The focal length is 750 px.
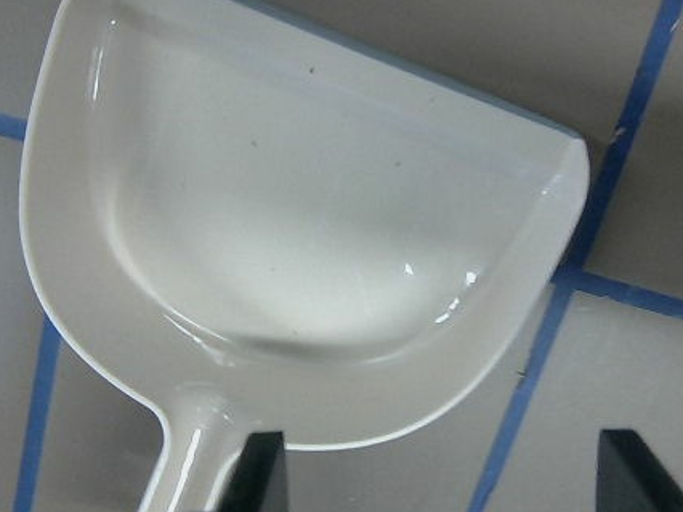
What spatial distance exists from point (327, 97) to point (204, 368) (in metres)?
0.144

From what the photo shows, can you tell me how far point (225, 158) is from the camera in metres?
0.340

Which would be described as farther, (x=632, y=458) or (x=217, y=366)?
(x=217, y=366)

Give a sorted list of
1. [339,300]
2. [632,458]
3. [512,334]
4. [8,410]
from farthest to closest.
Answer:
[8,410]
[339,300]
[512,334]
[632,458]

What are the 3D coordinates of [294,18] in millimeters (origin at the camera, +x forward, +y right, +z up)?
(327, -20, 102)

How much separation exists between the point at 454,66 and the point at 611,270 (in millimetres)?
121

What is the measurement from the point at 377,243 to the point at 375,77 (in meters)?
0.074

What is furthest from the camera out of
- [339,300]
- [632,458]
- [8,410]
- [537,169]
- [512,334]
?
[8,410]

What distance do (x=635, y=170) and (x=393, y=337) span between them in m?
0.136

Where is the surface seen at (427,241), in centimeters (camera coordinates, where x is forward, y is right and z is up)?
(34.5, 4.0, 0.7)

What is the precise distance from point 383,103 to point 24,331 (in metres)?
0.209

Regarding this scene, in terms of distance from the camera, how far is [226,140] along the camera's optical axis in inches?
13.29

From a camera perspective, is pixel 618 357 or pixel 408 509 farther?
pixel 408 509

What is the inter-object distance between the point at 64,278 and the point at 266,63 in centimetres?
12.8

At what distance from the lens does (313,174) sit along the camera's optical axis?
1.114ft

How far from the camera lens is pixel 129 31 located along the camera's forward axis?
32.3cm

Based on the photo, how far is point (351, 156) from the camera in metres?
0.336

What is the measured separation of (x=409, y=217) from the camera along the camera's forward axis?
343mm

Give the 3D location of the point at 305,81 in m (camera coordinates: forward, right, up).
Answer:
(0.327, -0.015, 0.075)

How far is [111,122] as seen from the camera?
1.099 ft

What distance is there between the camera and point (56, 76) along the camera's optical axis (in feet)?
1.029

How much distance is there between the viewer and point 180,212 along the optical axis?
349 millimetres

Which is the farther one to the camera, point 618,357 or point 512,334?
point 618,357
